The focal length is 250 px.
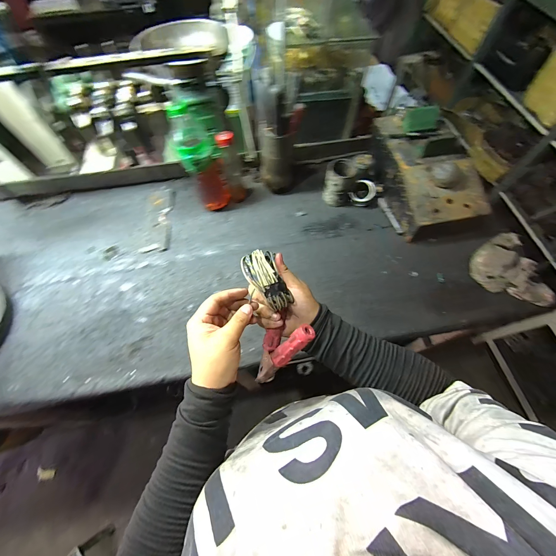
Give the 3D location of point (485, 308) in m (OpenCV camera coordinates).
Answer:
(0.468, 0.068, 0.570)

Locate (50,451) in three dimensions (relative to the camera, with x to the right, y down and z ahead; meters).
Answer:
(-1.067, 0.815, 1.186)

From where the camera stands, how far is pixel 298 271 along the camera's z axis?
641mm

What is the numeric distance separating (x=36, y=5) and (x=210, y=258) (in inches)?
98.78

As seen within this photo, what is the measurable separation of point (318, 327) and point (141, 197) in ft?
2.270

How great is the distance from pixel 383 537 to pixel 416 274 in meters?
0.566

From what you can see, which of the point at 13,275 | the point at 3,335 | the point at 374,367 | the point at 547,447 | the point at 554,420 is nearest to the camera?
the point at 547,447

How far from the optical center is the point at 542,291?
58.1 centimetres

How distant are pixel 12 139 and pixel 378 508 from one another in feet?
5.181

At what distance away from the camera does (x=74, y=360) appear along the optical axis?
566 mm

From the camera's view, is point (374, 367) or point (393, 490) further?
point (374, 367)

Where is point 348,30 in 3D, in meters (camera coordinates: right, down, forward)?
(0.195, -0.681, 0.696)

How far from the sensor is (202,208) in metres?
0.732

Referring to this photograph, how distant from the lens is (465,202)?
62.0cm

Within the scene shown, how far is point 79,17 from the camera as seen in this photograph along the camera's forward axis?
5.819 feet

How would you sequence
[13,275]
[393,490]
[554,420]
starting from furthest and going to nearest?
[554,420], [13,275], [393,490]

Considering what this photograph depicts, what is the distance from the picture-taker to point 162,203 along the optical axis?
0.743m

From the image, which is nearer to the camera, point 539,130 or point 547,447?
point 547,447

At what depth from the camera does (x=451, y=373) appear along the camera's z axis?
141.9cm

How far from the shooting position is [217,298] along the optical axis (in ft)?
1.010

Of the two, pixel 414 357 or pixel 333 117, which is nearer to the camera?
pixel 414 357

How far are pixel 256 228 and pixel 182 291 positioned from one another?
252mm

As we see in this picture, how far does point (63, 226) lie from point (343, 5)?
3.204 feet
